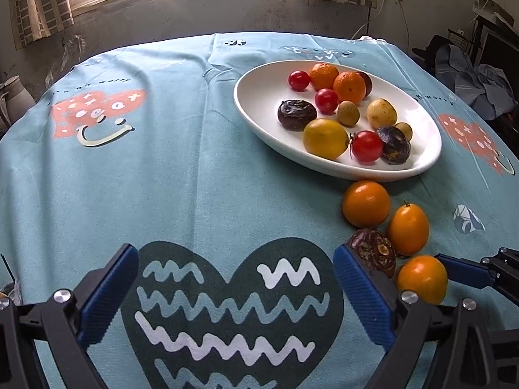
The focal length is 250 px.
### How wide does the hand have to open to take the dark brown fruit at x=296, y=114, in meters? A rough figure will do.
I'd estimate 0.04 meters.

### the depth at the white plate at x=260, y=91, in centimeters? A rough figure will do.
I'd say 30 centimeters.

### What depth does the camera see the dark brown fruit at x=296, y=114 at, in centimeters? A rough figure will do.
I'd estimate 24 centimeters.

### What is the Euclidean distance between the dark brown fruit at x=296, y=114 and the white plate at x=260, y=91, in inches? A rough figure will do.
Looks like 3 inches.

